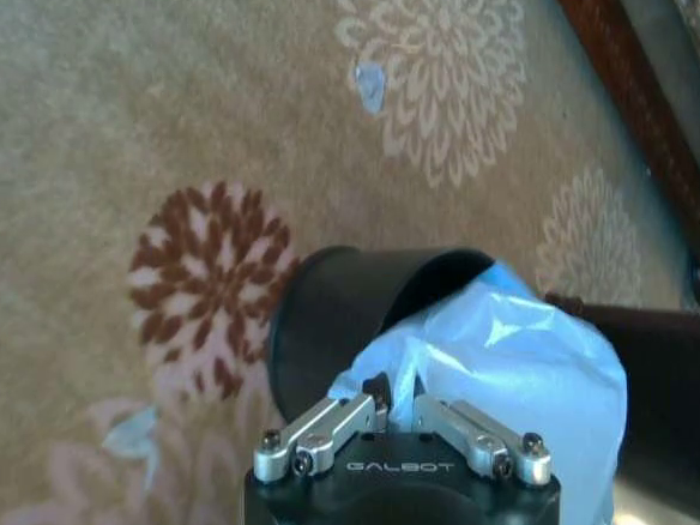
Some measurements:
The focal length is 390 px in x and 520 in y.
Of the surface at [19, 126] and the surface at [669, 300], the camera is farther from the surface at [669, 300].
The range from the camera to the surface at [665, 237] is 40.4 inches.
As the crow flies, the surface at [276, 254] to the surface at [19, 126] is 11.0 inches.
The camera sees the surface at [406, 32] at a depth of 24.6 inches.
